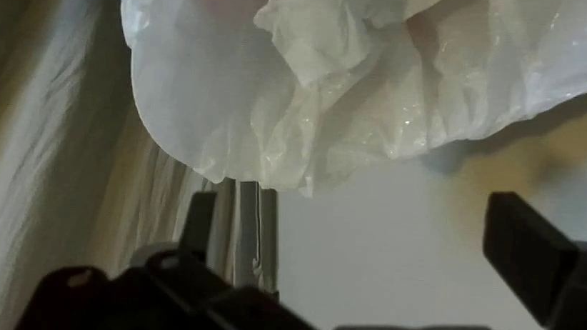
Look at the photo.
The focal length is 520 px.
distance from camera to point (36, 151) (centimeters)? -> 79.7 centimeters.
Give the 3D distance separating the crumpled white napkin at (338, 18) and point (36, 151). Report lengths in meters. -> 0.663 meters.
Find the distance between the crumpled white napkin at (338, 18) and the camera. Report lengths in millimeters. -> 296 millimeters.
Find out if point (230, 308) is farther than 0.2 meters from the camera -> No.
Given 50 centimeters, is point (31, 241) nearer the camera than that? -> No.
